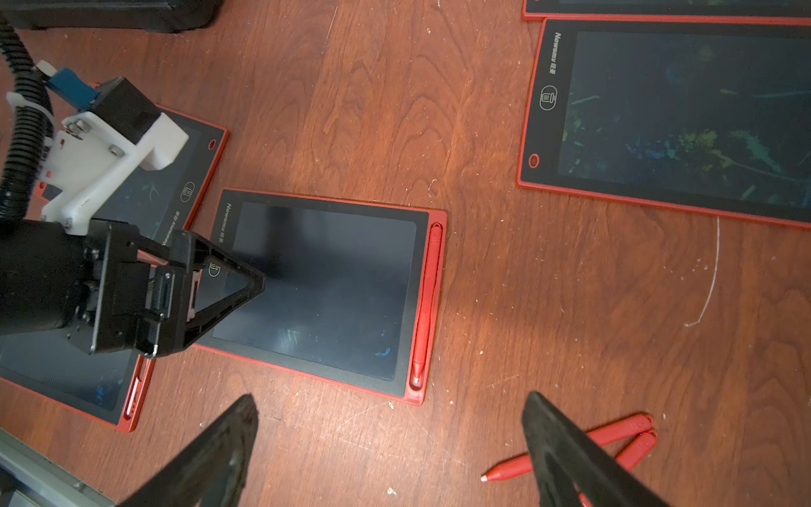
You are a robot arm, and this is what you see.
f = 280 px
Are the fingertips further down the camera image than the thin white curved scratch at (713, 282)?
yes
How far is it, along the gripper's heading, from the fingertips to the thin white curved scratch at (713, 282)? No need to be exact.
approx. 10cm
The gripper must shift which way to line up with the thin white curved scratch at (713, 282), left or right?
right
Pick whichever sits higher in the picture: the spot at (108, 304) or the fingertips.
the spot at (108, 304)
